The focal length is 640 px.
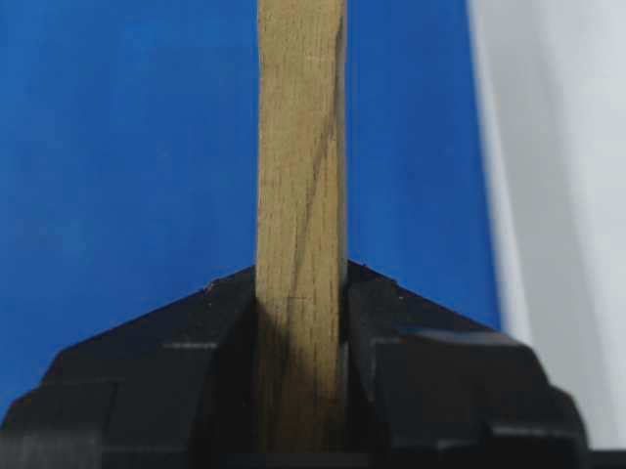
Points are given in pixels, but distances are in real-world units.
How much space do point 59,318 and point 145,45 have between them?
13.5 cm

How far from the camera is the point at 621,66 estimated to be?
0.29 metres

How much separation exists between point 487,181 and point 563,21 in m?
0.09

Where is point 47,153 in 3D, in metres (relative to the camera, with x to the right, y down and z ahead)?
(-0.123, -0.042, 0.298)

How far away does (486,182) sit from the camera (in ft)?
0.92

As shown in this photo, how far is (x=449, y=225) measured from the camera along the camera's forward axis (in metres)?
0.28

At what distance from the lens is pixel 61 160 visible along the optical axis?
298 millimetres

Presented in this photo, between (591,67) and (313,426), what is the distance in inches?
9.87

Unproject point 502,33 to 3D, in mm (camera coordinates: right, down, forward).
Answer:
(94, -103, 311)

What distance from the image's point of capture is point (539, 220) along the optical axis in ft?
0.89

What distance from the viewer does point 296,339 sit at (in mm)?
113

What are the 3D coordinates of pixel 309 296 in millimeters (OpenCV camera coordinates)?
(0, 9, 114)

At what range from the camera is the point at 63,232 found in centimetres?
29.0

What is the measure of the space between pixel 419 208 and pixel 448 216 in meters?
0.01

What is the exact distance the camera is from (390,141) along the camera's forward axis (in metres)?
0.30

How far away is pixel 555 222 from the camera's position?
0.27 m

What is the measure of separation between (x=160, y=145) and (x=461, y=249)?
145 millimetres

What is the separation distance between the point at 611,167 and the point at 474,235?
2.60 inches
